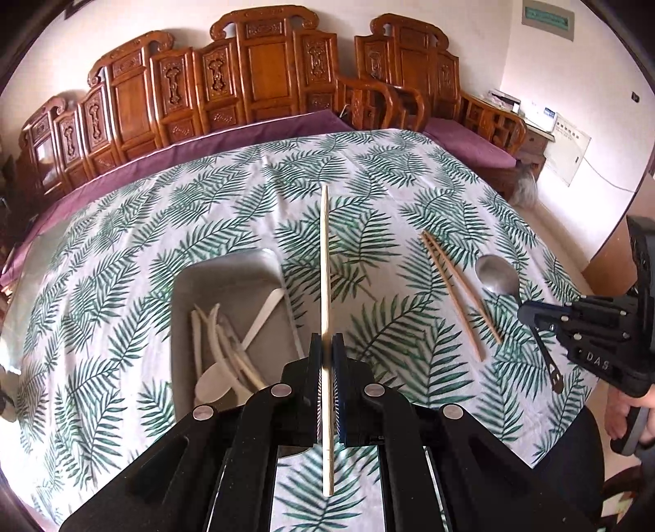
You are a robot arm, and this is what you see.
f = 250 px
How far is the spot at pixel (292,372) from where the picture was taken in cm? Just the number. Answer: 9.6
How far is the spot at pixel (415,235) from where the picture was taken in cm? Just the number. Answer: 36.7
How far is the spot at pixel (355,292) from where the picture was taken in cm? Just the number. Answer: 30.3
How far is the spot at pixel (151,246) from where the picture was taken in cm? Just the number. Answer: 34.8
